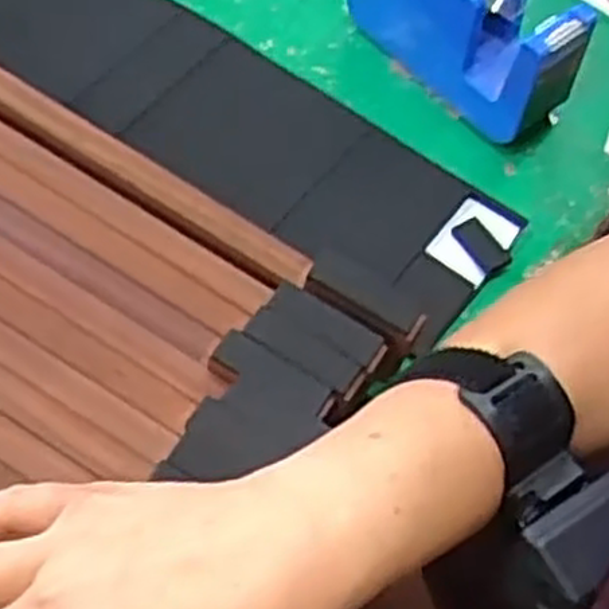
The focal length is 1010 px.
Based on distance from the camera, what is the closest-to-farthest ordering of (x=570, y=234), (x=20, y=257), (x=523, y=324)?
1. (x=523, y=324)
2. (x=20, y=257)
3. (x=570, y=234)

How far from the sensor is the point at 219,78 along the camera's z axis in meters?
0.56

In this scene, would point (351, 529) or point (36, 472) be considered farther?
point (36, 472)

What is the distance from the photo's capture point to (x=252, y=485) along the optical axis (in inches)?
13.67

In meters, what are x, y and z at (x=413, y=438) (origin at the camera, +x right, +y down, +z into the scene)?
(0.037, 0.046, 0.346)

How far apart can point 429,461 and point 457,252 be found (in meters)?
0.19

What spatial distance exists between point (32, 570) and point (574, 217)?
0.32 meters

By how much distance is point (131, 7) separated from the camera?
56.7cm

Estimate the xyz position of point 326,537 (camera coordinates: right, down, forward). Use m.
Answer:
(0.007, 0.074, 0.321)

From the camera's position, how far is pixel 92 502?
0.35 m

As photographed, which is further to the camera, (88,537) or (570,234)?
(570,234)

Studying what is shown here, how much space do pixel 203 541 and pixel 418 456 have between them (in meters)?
0.08

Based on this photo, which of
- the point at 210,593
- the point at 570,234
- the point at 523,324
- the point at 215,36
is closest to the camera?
the point at 210,593

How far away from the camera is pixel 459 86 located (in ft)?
1.77

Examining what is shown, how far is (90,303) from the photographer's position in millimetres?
432

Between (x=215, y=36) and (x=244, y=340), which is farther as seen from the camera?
(x=215, y=36)

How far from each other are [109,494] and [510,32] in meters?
0.33

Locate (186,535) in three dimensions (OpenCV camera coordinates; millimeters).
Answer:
(-38, 74, 327)

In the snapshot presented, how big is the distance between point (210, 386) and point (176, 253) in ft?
0.21

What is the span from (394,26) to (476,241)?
13.9 centimetres

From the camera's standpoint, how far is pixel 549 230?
0.52 meters

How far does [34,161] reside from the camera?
0.46 meters

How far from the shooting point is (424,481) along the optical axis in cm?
33.7
